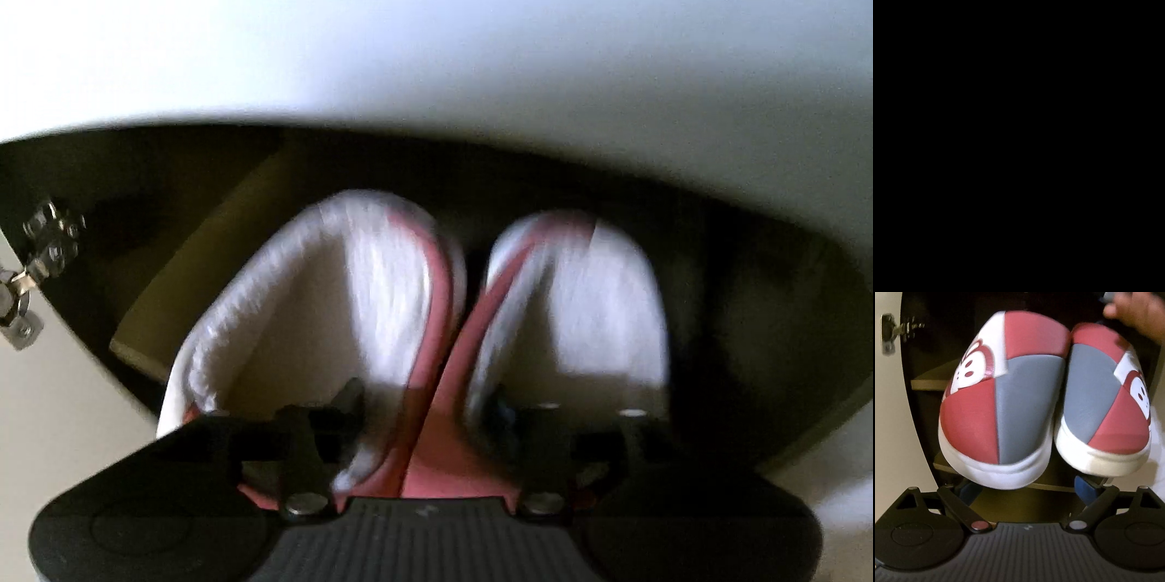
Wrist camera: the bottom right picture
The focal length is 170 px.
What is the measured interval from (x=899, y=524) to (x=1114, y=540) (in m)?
0.090

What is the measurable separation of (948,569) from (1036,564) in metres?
0.029

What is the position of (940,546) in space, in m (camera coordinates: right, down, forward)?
(-0.030, 0.040, 0.047)

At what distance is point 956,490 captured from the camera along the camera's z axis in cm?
10.0

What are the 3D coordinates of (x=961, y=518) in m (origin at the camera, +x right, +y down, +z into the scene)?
(-0.027, 0.037, 0.067)

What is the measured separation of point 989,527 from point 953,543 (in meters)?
0.018

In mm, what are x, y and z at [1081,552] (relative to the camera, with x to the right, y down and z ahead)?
(21, 40, 44)

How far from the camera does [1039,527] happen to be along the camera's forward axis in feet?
0.197

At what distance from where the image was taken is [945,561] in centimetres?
4.0

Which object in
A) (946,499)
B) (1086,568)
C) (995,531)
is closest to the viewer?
(1086,568)

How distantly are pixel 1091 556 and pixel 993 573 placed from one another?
0.032 metres

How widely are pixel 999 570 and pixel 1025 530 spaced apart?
0.072ft

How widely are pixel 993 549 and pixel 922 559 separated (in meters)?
0.027

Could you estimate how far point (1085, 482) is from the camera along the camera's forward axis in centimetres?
11.4

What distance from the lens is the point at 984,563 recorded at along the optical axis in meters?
0.042

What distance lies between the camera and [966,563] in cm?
4.0

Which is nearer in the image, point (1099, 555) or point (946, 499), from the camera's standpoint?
point (1099, 555)

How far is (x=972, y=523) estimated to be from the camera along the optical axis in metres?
0.063

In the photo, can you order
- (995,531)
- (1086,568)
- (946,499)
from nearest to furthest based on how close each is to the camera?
(1086,568) → (995,531) → (946,499)

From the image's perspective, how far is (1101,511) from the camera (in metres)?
0.065

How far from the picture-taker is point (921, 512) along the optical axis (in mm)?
64

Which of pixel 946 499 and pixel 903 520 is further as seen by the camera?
pixel 946 499
